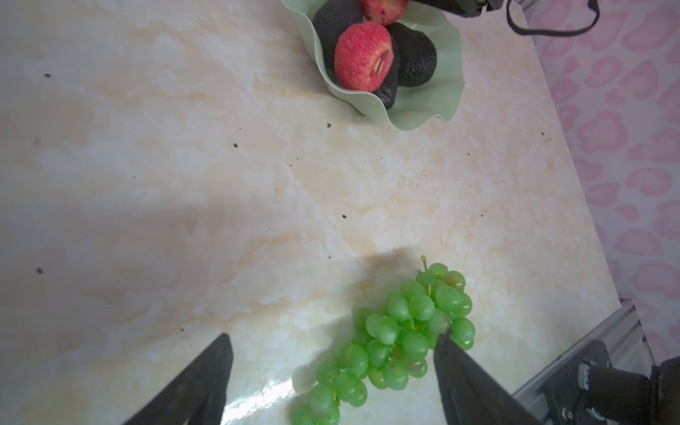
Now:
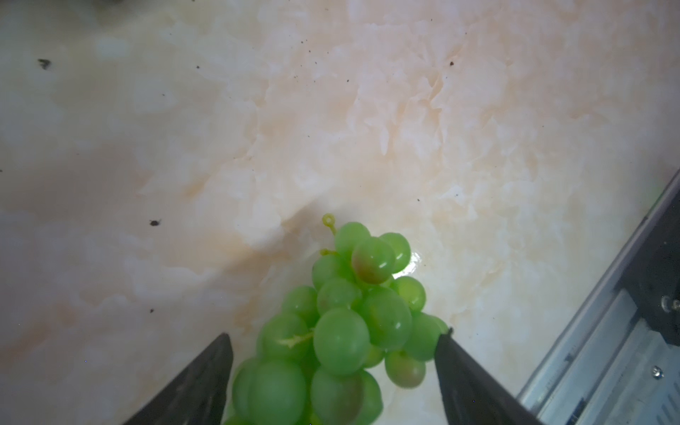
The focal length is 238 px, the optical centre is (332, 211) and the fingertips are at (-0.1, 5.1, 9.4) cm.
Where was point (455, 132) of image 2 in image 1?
[476, 250]
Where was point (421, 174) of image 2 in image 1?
[457, 262]
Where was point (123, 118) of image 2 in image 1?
[347, 163]
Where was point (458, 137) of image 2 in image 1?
[477, 254]
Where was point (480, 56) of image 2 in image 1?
[494, 219]
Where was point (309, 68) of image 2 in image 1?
[423, 183]
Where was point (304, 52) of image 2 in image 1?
[423, 175]
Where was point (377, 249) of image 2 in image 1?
[458, 276]
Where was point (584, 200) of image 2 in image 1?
[530, 325]
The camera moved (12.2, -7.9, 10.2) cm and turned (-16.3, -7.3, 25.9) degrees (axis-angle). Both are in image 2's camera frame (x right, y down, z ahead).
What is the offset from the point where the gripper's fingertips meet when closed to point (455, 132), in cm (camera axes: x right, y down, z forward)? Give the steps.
Same point in image 1: (476, 250)
Lens distortion: small
Without the rotation = (476, 250) rotated by (16.3, 7.3, -25.9) degrees = (513, 101)
Shift in x = 513 − 455 = 58 px
Pixels from centre = 513 − 332 = 181 px
Depth = (focal length × move right − pixels from centre × move ahead) / shift = (238 × 12.2 − 181 × 10.2) / 58 = (2903.6 − 1846.2) / 58 = 1057.4 / 58 = 18.2 cm
Right of the camera ≈ 9.4 cm
Down from the camera ≈ -5.6 cm
Offset = (right, down, depth) − fingertips = (9.4, -5.6, 18.2) − (-0.1, 5.1, 9.4) = (9.5, -10.7, 8.8) cm
Between the fingers? no
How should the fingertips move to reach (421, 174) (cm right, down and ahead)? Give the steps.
Same point in image 1: (457, 262)
Lens distortion: small
Without the rotation = (457, 262) rotated by (16.3, 7.3, -25.9) degrees = (495, 124)
Shift in x = 495 − 421 = 74 px
Pixels from centre = 495 − 332 = 163 px
Depth = (focal length × move right − pixels from centre × move ahead) / shift = (238 × 12.2 − 163 × 10.2) / 74 = (2903.6 − 1662.6) / 74 = 1241 / 74 = 16.8 cm
Right of the camera ≈ 6.2 cm
Down from the camera ≈ -2.4 cm
Offset = (right, down, depth) − fingertips = (6.2, -2.4, 16.8) − (-0.1, 5.1, 9.4) = (6.3, -7.5, 7.4) cm
Between the fingers? no
